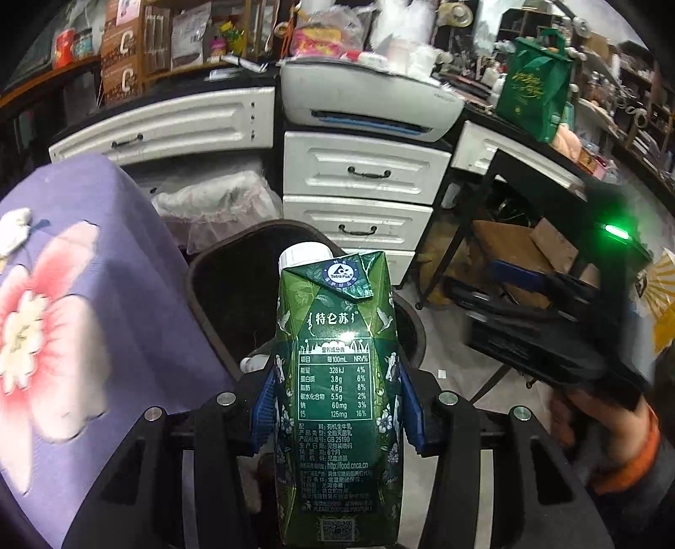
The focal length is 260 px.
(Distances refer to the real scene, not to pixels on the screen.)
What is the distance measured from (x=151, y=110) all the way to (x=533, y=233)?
1116 mm

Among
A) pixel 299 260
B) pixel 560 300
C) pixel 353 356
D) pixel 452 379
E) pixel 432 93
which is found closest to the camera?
pixel 353 356

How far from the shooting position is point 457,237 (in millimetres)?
707

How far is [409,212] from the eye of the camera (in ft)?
2.323

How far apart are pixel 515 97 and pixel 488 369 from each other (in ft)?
3.149

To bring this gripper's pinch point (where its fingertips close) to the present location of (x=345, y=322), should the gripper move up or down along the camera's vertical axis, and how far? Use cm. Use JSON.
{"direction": "up", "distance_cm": 2.1}

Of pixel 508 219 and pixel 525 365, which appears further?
pixel 508 219

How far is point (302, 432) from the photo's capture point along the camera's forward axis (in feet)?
0.251

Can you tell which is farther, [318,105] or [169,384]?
[318,105]

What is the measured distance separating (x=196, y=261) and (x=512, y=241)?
2.525ft

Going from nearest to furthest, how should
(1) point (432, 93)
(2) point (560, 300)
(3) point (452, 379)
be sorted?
(2) point (560, 300) → (1) point (432, 93) → (3) point (452, 379)

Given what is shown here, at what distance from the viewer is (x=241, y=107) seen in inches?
17.19

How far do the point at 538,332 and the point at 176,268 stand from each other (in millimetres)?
411

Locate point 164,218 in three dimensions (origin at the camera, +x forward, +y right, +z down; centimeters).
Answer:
(57.9, -47.7, -18.0)

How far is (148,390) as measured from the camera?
0.098 m

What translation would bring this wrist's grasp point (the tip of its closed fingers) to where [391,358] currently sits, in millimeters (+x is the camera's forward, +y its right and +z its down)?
(-42, 19, -8)

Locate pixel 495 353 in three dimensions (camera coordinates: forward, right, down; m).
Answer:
(0.116, 0.084, 0.037)

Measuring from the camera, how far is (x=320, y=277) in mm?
99

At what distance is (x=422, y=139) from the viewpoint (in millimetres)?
538

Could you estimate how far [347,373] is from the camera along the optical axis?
84 mm

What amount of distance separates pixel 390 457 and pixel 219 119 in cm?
63.3

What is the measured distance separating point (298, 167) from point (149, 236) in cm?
41.4

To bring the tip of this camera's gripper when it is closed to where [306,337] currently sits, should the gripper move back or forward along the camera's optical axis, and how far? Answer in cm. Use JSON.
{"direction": "back", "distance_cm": 4.0}

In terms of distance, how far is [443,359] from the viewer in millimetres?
857

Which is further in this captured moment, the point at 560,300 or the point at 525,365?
the point at 560,300

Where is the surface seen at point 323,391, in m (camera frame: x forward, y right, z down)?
(0.082, -0.005, 0.036)

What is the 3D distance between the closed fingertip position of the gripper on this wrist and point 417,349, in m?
0.169
